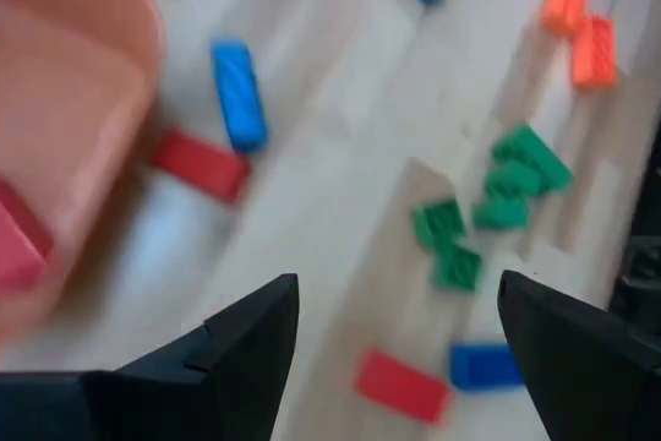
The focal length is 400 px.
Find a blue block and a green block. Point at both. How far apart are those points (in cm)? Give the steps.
Blue block: pixel (233, 71), depth ≈ 24.8 cm
Green block: pixel (437, 221), depth ≈ 29.4 cm
Difference in the image plane ≈ 16.6 cm
Depth difference = 29.4 − 24.8 = 4.6 cm
Total distance = √(difference in the image plane² + depth difference²) = √(16.6² + 4.6²) = 17.2 cm
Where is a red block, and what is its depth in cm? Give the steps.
Pixel: (391, 384)
Edges: (362, 368), (444, 408)
Apparent size = √((444 − 362)² + (408 − 368)²) = 91 px
Real size ≈ 6.4 cm
Depth = focal length × real size ÷ apparent size = 400 × 6.4 ÷ 91 = 28.1 cm
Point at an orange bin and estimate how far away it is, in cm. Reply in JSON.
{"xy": [65, 54], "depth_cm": 24.3}
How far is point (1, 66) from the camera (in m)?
0.23
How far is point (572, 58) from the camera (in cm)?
38.5
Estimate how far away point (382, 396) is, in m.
0.26
